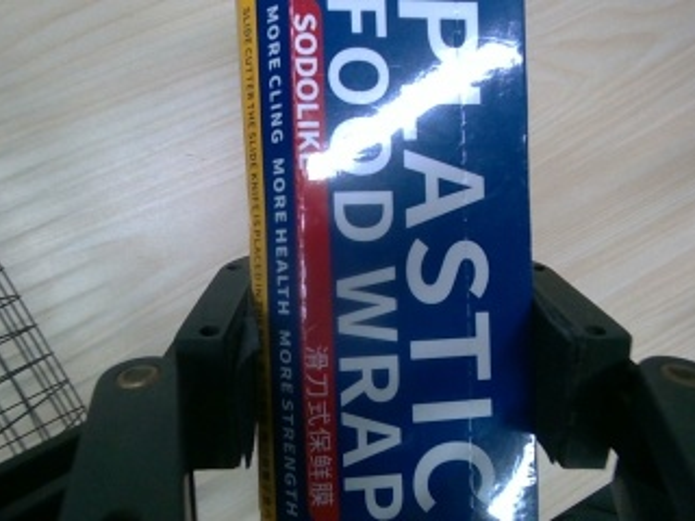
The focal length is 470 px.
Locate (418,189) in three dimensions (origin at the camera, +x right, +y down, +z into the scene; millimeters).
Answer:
(11, -11, 74)

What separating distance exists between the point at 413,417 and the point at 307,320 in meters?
0.022

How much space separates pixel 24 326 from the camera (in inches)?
8.69

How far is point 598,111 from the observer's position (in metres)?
0.284

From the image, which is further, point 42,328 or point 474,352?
point 42,328

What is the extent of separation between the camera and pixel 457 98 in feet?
0.245

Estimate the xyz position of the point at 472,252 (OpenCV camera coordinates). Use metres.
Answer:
(0.020, -0.001, 0.075)

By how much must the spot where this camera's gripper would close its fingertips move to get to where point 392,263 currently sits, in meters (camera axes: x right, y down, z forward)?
(-0.001, -0.006, -0.040)

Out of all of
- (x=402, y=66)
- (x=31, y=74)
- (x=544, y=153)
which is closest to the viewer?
(x=402, y=66)

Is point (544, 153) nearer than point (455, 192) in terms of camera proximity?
No

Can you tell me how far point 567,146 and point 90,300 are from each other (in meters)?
0.276

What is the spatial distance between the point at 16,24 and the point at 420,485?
26.1 cm

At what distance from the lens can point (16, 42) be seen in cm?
21.4

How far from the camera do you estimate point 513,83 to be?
76 mm

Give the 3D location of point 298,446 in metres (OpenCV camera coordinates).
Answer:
(-0.008, 0.029, 0.072)

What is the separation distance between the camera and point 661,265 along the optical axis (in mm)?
298

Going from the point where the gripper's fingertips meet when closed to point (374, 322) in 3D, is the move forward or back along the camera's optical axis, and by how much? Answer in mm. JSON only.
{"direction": "back", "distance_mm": 40}

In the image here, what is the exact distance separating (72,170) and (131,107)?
42mm

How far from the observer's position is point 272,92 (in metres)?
0.072

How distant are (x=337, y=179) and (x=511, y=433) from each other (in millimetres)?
49

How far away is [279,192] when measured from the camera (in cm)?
7.2

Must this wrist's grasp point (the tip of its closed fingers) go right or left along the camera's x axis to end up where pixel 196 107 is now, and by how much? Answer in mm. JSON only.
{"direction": "left", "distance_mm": 83}

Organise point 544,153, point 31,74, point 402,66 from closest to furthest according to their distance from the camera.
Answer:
point 402,66
point 31,74
point 544,153

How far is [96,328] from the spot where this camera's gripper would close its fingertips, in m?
0.177

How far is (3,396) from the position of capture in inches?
8.65

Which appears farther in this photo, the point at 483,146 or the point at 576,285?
the point at 576,285

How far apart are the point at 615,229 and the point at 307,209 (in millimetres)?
277
